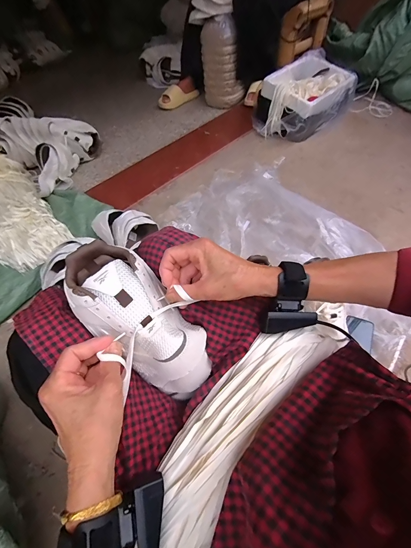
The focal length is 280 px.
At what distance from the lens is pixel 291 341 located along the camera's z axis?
0.354 meters

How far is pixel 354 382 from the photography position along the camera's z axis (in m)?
0.261

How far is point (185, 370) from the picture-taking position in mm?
354

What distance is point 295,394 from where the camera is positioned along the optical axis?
11.19 inches

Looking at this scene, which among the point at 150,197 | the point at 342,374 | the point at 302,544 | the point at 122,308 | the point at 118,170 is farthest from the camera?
the point at 118,170

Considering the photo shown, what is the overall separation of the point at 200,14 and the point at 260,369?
1.360 meters

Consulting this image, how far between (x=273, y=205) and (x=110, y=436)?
2.858ft

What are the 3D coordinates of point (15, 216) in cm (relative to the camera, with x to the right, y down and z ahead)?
(-63.9, -19.2, 92.9)

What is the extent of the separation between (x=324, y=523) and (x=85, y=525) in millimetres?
184

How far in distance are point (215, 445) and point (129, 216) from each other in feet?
2.252

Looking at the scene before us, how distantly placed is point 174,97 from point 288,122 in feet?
2.071

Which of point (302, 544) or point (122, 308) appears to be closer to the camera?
point (302, 544)

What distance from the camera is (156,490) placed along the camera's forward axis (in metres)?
0.266

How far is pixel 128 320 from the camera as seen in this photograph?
0.347 m

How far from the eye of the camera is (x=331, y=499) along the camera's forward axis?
18.7cm

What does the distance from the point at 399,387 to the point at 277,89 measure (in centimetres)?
121.1

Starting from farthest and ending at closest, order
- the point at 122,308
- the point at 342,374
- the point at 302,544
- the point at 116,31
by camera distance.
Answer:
1. the point at 116,31
2. the point at 122,308
3. the point at 342,374
4. the point at 302,544

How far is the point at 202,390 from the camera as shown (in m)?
0.349

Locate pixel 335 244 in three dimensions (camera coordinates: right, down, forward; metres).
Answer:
(0.393, -0.088, 0.856)

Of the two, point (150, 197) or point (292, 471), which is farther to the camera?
point (150, 197)

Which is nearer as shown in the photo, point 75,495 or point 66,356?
point 75,495

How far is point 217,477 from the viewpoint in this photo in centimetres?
27.5

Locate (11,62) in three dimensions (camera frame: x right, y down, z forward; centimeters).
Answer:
(-120.9, -131.0, 173.9)
